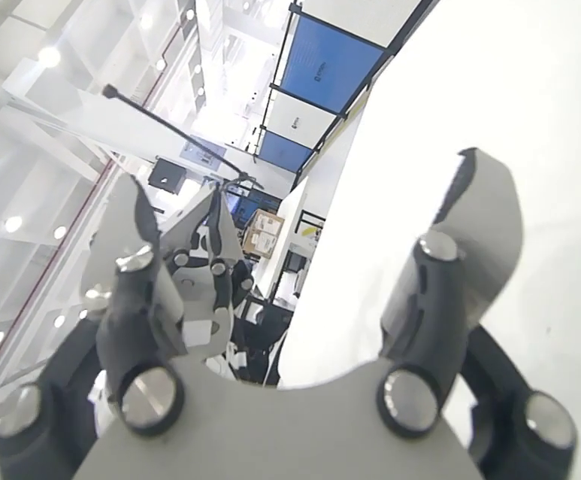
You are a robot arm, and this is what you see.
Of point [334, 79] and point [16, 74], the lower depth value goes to point [334, 79].
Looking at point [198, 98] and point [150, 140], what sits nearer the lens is point [150, 140].
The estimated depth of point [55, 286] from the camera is 741cm.
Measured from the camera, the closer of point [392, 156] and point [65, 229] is point [392, 156].
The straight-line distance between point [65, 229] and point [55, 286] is 118cm.
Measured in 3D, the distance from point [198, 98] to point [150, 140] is 180cm.
